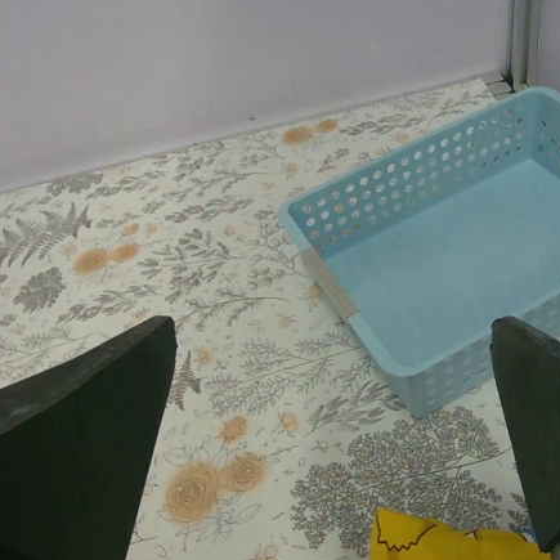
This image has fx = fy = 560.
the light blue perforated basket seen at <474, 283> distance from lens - 49.9 cm
